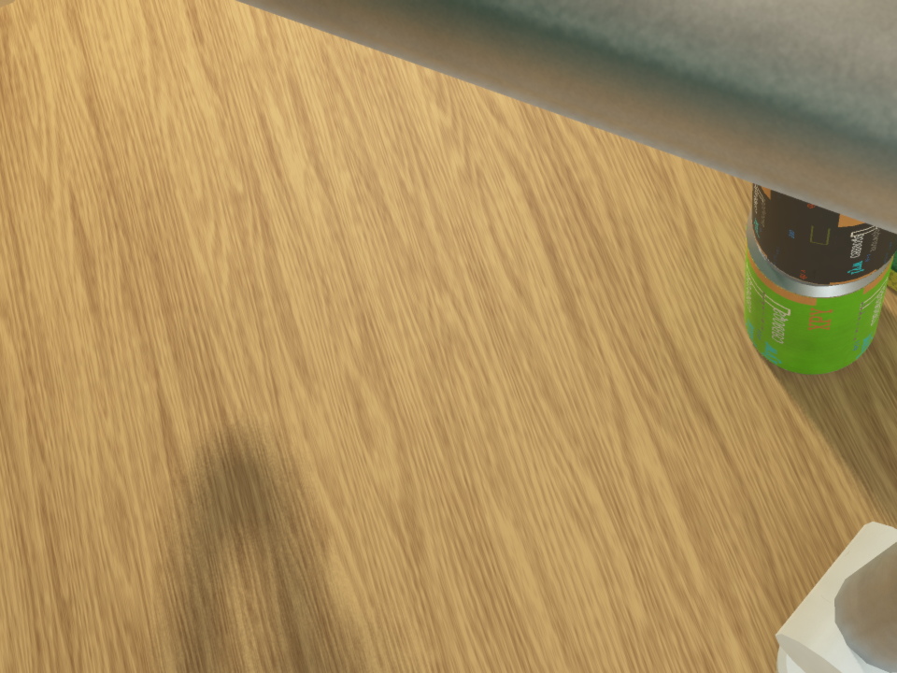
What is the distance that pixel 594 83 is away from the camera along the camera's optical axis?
0.235 meters

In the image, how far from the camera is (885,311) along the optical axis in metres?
0.755

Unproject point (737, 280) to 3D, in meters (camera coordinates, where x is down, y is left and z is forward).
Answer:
(-0.033, -0.171, 0.781)

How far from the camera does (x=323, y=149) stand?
2.877 feet

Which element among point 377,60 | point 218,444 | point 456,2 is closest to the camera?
point 456,2

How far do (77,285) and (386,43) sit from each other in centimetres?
64.7

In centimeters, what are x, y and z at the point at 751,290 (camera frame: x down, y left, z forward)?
(-2.5, -16.1, 70.1)

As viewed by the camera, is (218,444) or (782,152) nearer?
(782,152)

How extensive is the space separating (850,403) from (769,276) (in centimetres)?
12.0

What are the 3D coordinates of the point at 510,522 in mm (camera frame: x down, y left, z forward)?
(105, -35, 748)

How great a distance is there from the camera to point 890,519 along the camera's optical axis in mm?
708

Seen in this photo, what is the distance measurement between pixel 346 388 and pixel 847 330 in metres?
0.295

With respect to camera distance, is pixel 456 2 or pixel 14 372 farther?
pixel 14 372

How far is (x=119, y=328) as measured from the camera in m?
0.851

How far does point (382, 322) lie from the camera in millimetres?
816

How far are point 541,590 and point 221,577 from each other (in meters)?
0.188

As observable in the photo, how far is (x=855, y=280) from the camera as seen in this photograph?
644mm

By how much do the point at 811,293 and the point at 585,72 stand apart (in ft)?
1.472

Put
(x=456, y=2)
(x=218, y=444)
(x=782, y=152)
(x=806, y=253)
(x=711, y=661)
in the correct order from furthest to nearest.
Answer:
(x=218, y=444) > (x=711, y=661) > (x=806, y=253) > (x=456, y=2) > (x=782, y=152)

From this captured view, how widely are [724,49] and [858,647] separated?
0.367m

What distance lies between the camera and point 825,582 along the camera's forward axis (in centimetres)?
55.7

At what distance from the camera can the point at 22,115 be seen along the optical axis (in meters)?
0.939

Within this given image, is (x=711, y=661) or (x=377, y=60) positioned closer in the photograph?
(x=711, y=661)
